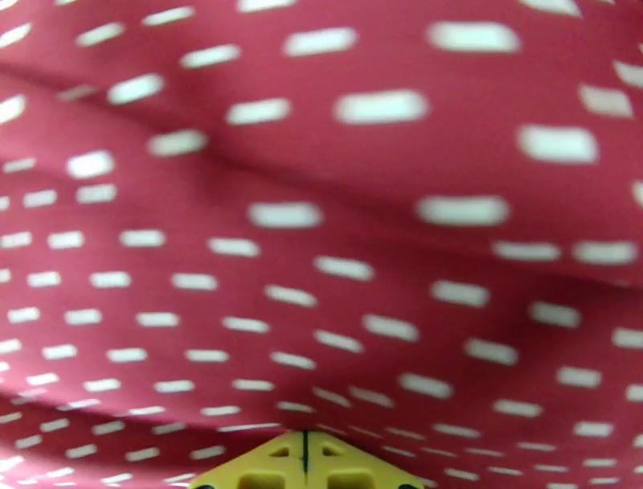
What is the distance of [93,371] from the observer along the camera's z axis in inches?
2.97

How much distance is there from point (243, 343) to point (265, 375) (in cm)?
1.0

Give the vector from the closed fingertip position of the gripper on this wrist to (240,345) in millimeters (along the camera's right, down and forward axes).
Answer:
(-19, -31, -13)

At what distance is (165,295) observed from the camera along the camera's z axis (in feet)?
0.24

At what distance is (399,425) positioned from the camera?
0.07 m

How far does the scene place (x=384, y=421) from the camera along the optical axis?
0.236 feet

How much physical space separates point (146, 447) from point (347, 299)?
79 millimetres

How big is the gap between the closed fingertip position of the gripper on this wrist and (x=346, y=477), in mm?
24

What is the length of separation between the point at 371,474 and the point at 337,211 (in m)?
0.06

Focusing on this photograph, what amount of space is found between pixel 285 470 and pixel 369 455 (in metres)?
0.02

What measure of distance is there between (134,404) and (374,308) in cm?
7.4

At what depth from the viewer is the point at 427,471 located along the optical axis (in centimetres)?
7.4

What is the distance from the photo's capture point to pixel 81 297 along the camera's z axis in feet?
0.23

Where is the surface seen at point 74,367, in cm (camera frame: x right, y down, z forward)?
(-6.7, 2.8, 7.3)

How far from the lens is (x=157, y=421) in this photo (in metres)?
0.09

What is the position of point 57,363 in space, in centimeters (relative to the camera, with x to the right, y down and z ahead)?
(-7.2, 2.7, 7.1)

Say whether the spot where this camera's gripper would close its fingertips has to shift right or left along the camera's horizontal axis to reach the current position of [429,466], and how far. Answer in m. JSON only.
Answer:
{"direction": "right", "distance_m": 0.028}

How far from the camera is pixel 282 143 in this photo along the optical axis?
0.06 m

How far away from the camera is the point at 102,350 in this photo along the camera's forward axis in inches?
2.95

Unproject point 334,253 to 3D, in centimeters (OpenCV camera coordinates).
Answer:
(0.4, -0.3, 6.3)

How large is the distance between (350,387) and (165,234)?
0.173ft
